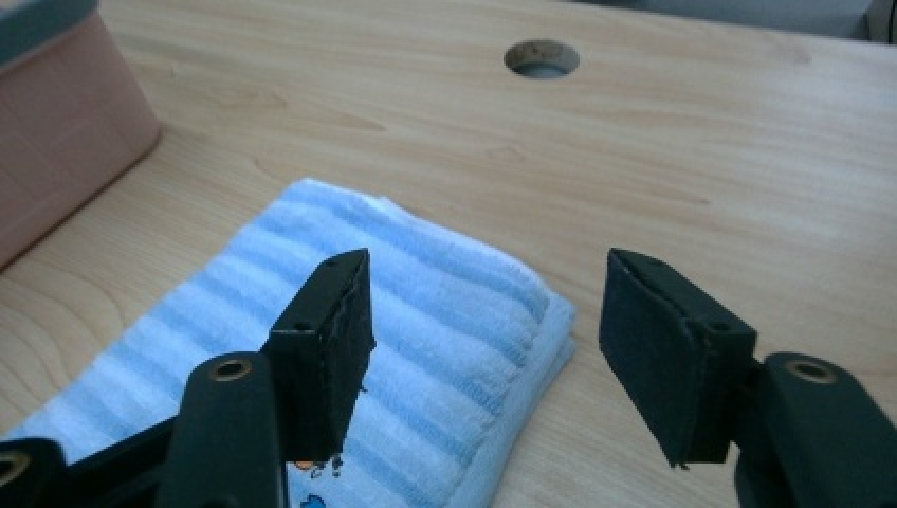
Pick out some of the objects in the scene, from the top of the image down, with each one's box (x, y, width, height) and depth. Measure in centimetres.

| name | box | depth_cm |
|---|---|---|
| pink plastic basket | [0, 0, 159, 267] | 21.9 |
| blue striped towel | [6, 180, 567, 328] | 16.0 |

